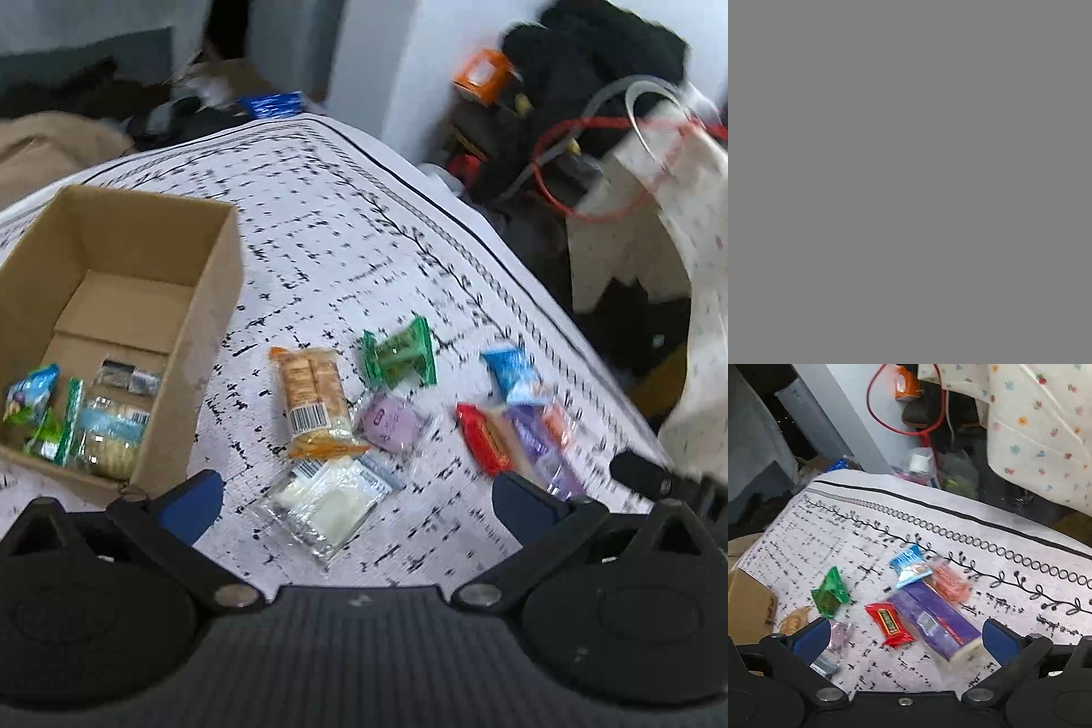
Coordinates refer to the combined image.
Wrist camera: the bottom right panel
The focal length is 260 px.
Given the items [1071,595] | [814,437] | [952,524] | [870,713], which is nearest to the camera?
[870,713]

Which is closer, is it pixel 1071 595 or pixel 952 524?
pixel 1071 595

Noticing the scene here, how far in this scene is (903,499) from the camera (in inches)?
15.31

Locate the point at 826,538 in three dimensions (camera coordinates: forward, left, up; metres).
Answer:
(0.437, 0.148, 0.014)

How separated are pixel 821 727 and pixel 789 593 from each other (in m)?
0.39

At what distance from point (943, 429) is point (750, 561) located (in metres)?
0.65

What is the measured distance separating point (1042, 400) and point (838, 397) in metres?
0.86

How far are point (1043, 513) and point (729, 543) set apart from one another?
122.9cm

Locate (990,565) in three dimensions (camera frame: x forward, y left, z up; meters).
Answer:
(0.265, -0.087, -0.020)

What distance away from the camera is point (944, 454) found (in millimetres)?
786

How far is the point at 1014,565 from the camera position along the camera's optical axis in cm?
25.2

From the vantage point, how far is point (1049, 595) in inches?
8.47

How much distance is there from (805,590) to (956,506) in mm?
258

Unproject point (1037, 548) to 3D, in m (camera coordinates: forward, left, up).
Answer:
(0.251, -0.136, -0.002)

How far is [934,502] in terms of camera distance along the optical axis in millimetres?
365

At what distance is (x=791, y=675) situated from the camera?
0.06 meters

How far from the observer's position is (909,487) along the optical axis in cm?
40.4

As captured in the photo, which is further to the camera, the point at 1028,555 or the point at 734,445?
the point at 734,445

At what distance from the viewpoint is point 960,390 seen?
9.76 inches

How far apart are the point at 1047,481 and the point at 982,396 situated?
0.12 metres

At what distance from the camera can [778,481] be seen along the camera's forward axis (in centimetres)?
180.1

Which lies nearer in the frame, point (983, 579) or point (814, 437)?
point (983, 579)

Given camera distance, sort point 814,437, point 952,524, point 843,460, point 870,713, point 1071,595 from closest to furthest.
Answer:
point 870,713, point 1071,595, point 952,524, point 843,460, point 814,437
